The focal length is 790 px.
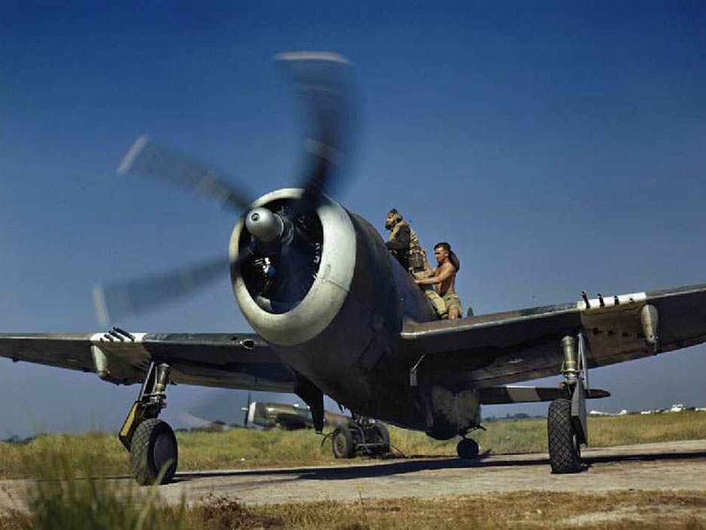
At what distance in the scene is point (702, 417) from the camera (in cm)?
4238

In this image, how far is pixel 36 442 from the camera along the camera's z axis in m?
4.83

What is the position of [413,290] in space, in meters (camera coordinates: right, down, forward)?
(0.95, 0.40, 12.31)

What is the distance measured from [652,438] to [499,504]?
90.3 feet

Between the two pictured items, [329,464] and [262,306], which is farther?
[329,464]

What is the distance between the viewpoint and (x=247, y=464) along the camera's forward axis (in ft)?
65.9

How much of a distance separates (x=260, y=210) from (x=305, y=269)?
1006 mm

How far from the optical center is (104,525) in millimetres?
4163

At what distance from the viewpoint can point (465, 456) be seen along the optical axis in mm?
20173

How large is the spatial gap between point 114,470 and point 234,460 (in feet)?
69.0

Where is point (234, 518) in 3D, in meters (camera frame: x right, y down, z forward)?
(-0.93, 1.97, 6.13)

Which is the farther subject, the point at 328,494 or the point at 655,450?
the point at 655,450

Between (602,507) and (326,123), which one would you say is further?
(326,123)

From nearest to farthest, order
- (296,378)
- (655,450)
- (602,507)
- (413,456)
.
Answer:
(602,507)
(296,378)
(655,450)
(413,456)

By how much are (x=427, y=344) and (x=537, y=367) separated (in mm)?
2922

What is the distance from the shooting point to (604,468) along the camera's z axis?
11.4 metres

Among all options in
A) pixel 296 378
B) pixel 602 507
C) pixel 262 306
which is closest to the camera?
pixel 602 507

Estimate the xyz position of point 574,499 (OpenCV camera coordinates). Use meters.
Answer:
(1.96, 2.07, 6.96)

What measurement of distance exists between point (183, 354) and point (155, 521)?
904 centimetres

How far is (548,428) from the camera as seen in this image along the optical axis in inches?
430

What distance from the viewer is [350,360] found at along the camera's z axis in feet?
34.5

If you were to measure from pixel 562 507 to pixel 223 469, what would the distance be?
12.4 metres

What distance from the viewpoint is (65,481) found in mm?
4425
